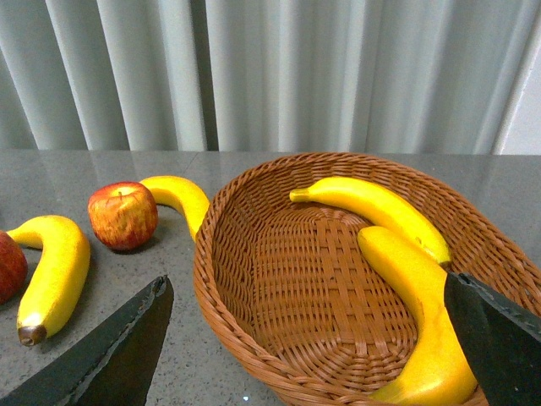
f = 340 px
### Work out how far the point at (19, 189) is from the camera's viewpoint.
~50.8 cm.

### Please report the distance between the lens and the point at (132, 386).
~7.6 cm.

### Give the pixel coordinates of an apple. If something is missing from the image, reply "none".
(123, 216)

